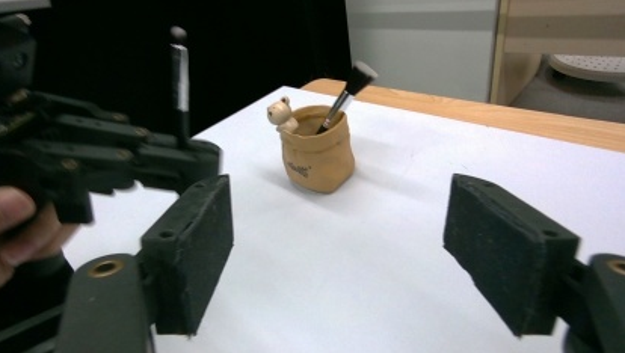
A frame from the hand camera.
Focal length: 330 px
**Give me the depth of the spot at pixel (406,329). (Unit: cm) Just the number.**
23.5

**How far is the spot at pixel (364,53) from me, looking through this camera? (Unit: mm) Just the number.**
1645

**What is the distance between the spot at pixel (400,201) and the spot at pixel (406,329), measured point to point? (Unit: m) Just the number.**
0.136

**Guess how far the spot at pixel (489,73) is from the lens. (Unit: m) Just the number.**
1.372

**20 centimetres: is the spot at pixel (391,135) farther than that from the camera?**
Yes.

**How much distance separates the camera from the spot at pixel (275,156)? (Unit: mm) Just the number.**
463

